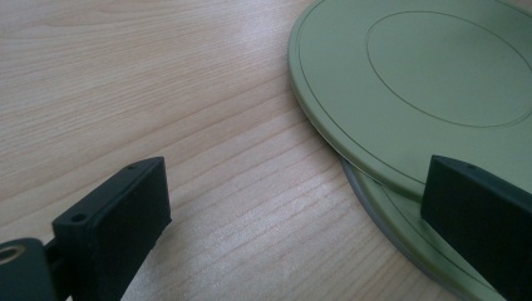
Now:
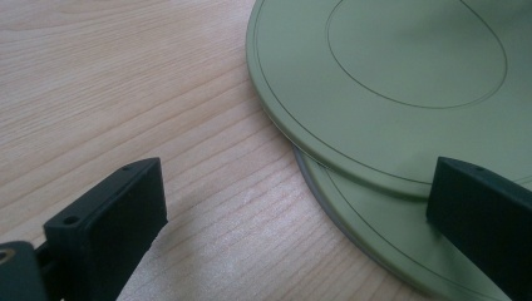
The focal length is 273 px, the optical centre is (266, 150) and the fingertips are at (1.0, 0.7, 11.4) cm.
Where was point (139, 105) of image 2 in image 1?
[184, 108]
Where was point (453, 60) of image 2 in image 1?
[492, 82]
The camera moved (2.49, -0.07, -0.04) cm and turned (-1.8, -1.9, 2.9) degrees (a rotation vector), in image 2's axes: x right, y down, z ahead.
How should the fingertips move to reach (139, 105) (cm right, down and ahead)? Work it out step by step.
Same point in image 1: (184, 108)
Lens distortion: small
Without the rotation = (184, 108) rotated by (1.8, 1.9, -2.9) degrees = (191, 104)
Disparity in x = 191 - 139 = 52 px
Pixels from centre = 191 - 266 = -75 px
Depth = (focal length * move right - pixels from centre * move ahead) / disparity = (273 * 2.49 - (-75) * (-0.04)) / 52 = (679.77 - 3) / 52 = 676.77 / 52 = 13.0 cm
Right of the camera = (x - centre x) * depth / focal length = (139 - 266) * 13.0 / 273 = -6.0 cm
Down from the camera = (y - centre y) * depth / focal length = (105 - 150) * 13.0 / 273 = -2.1 cm
Offset = (right, down, depth) - fingertips = (-6.0, -2.1, 13.0) - (1.0, 0.7, 11.4) = (-7.0, -2.8, 1.6) cm
Between the fingers? no
